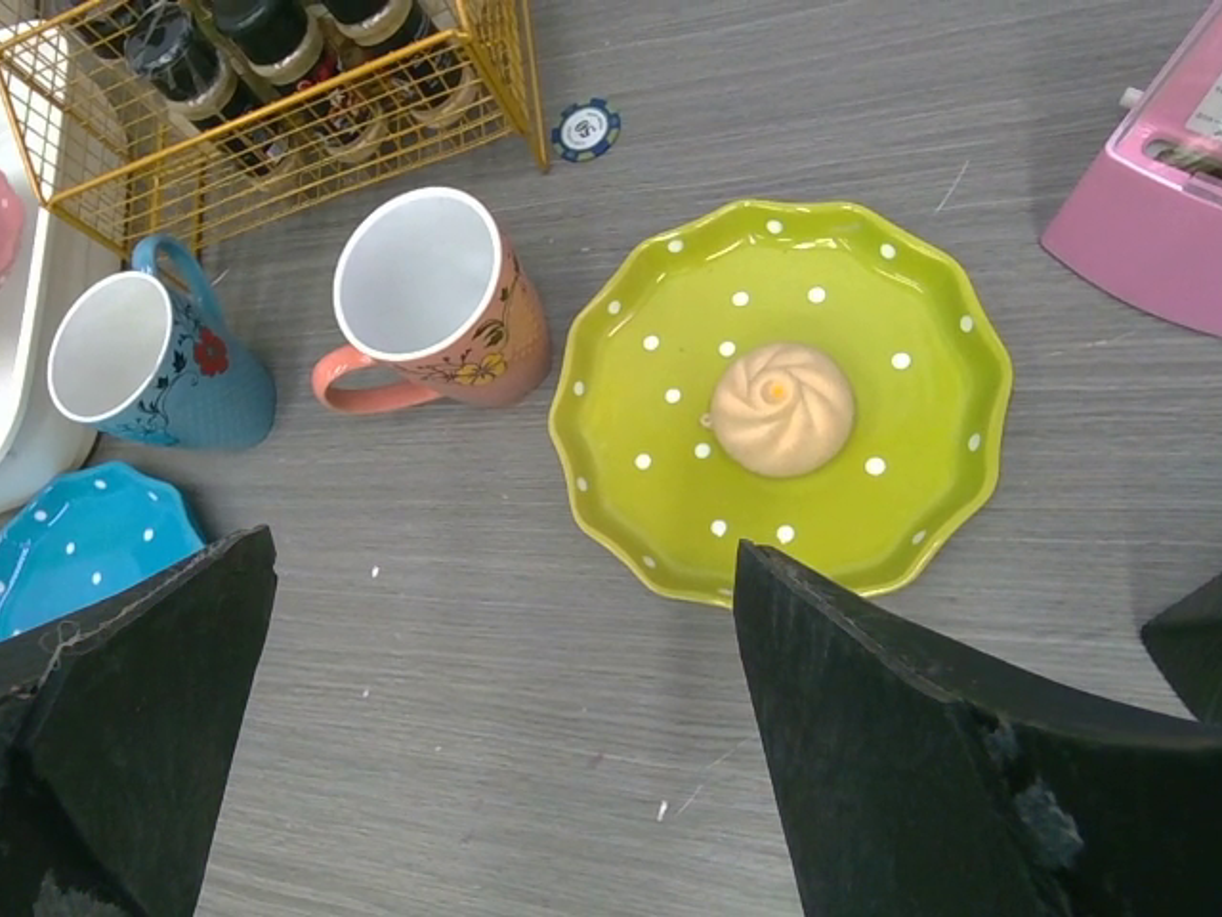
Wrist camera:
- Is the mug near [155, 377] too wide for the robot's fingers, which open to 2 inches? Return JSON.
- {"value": true}
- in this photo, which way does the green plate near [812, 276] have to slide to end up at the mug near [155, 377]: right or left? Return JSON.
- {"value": "left"}
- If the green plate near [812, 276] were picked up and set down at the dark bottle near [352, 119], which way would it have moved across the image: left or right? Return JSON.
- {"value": "left"}
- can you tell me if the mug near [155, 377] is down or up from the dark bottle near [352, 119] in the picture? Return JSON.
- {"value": "down"}
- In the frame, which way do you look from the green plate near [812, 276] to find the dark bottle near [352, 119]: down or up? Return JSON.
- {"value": "up"}
